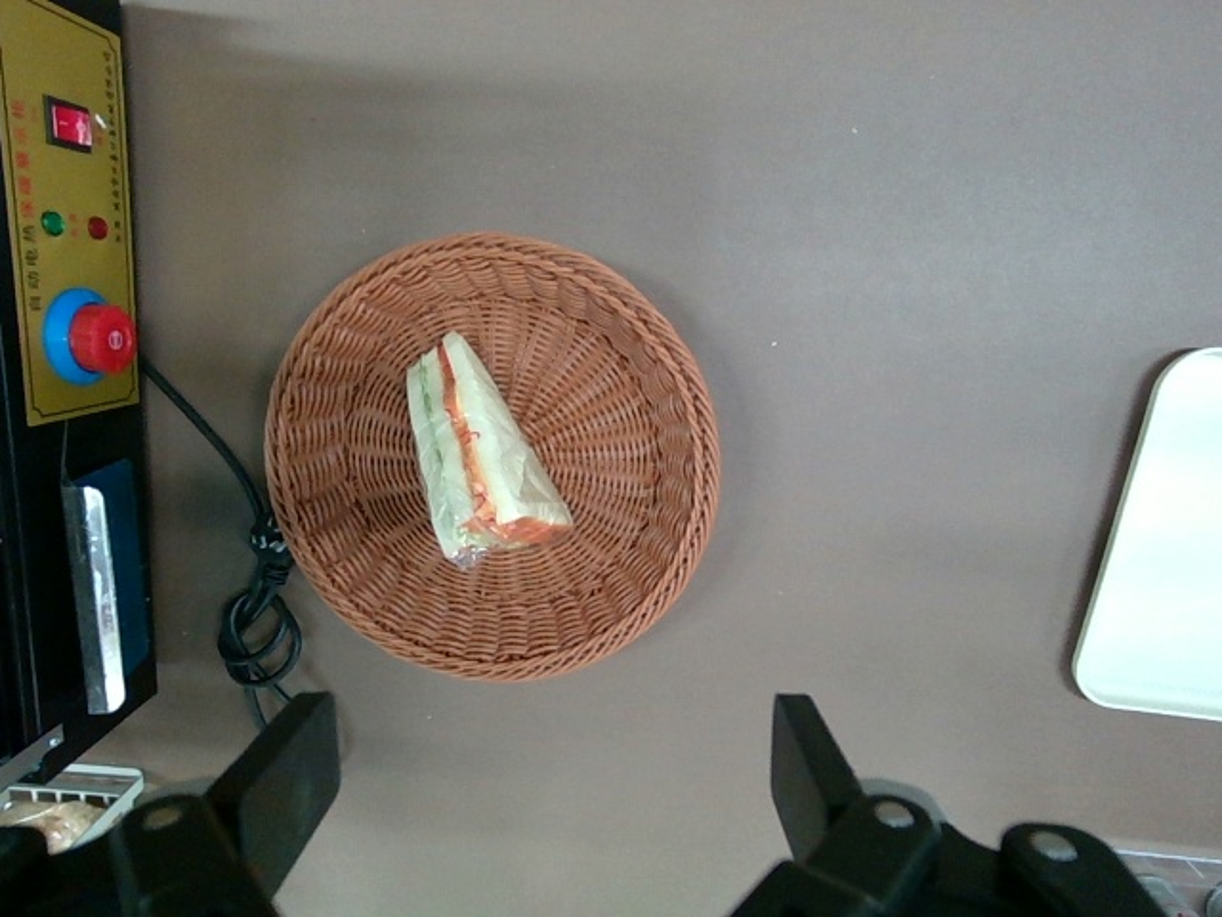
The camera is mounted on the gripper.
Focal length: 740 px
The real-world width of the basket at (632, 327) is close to 28.9 centimetres.
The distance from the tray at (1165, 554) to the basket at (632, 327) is 41.1 centimetres.
